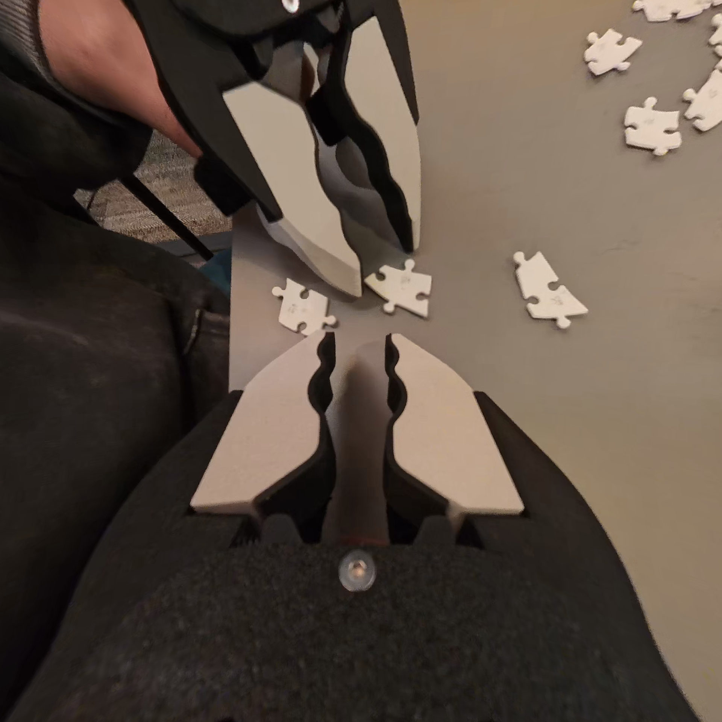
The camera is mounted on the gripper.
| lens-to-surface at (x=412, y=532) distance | 13.8 centimeters. |
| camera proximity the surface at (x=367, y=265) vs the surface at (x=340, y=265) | The surface at (x=340, y=265). |
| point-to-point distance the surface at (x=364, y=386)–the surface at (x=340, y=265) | 6.2 centimeters. |
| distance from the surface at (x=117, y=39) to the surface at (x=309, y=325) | 13.4 centimeters. |
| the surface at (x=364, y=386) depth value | 15.9 centimeters. |
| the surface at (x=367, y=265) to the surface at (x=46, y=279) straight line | 16.9 centimeters. |
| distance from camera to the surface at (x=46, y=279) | 15.7 centimeters. |
